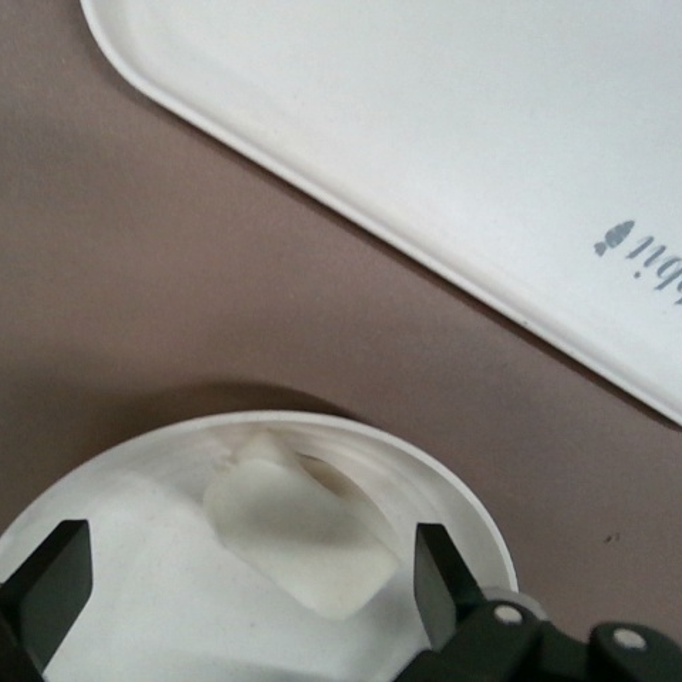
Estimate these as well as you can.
Which 3D move takes the bun at (297, 533) to the plate at (169, 625), stated as camera left/right, up/down and forward/back distances? Report lengths in centimetres.
left by 5 centimetres, then down by 4 centimetres, then forward by 3 centimetres

Is the 6 centimetres opening of the gripper too small for the bun? Return a boolean.
false

